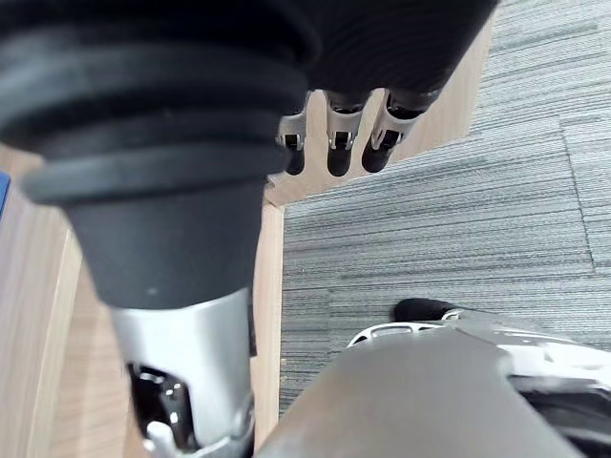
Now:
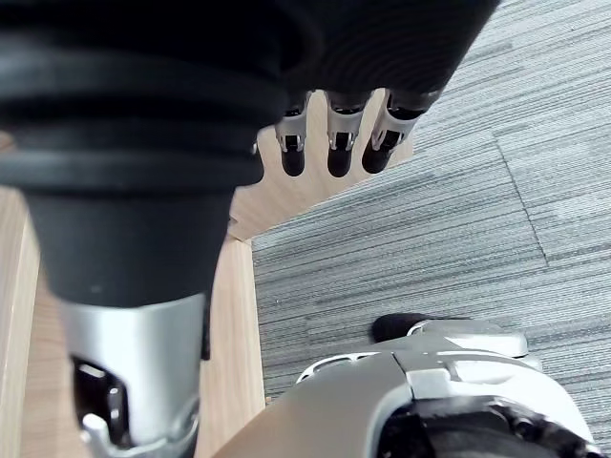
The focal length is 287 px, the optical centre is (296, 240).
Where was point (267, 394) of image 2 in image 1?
[282, 356]
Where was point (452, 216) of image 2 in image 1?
[500, 206]
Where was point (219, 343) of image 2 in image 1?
hidden
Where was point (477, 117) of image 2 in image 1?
[545, 103]
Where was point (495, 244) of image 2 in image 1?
[541, 242]
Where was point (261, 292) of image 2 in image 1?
[288, 259]
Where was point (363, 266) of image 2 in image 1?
[394, 247]
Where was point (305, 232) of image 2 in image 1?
[340, 205]
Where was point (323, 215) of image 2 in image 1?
[361, 189]
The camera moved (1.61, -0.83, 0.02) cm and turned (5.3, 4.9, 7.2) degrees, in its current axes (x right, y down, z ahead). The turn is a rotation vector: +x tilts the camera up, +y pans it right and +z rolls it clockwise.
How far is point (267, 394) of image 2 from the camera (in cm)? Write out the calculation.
In image 1: (282, 356)
Lens distortion: small
With the camera's turn undone = (282, 356) rotated by (-5.3, -4.9, -7.2) degrees = (273, 391)
Parallax in x = 273 − 267 = 6 px, too small to triangulate
Depth by eye ≈ 62.2 cm
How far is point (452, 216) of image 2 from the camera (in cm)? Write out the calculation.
In image 1: (500, 206)
Lens distortion: small
With the camera's turn undone = (500, 206) rotated by (-5.3, -4.9, -7.2) degrees = (460, 212)
Parallax in x = 460 − 452 = 8 px, too small to triangulate
Depth by eye ≈ 60.7 cm
